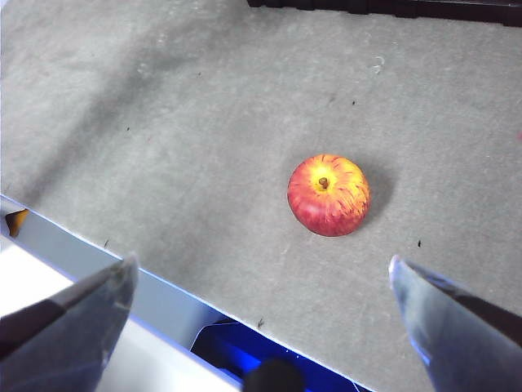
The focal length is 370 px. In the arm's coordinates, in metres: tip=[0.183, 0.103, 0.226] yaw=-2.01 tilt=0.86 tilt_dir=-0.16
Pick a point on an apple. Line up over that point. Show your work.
Apple: at (329, 188)
Spot straight below the gripper: (340, 327)
Error right in the picture ≈ 0.007 m (measured parallel to the ground, though from here the point appears left of the landing spot)
Error up in the picture ≈ 0.104 m
Picture right, in the arm's axes = (cos(yaw), sin(yaw)) = (cos(-2.01), sin(-2.01)) = (-0.425, -0.905)
Picture up, in the arm's axes = (-sin(yaw), cos(yaw)) = (0.905, -0.425)
Move = error right × picture right + error up × picture up = 0.007 × (-0.425, -0.905) + 0.104 × (0.905, -0.425) = (0.091, -0.051) m
New position = tip + move = (0.183, 0.103) + (0.091, -0.051) = (0.274, 0.052) m
Length of the move = √(0.091² + (-0.051)²) = 0.104 m
Lined up already (within 0.02 m)? 0.104 ≥ 0.02, so no
